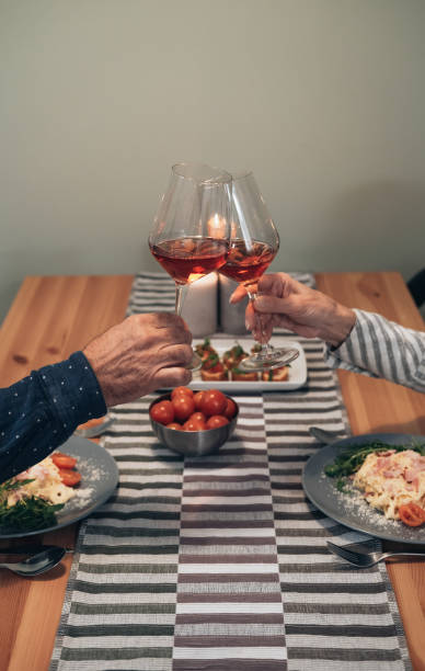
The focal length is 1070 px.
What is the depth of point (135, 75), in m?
2.15
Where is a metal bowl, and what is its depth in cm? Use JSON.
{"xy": [193, 436], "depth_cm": 141.7}
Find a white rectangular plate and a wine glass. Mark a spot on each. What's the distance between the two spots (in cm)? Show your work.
White rectangular plate: at (254, 386), depth ≈ 161.6 cm
Wine glass: at (193, 227), depth ≈ 117.8 cm
Gap in the image plane ≈ 21.4 cm
Depth gap = 161.6 - 117.8 = 43.8 cm
Total distance = √(gap in the image plane² + depth gap²) = √(21.4² + 43.8²) = 48.7 cm
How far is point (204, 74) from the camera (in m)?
2.15
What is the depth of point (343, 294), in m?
1.99
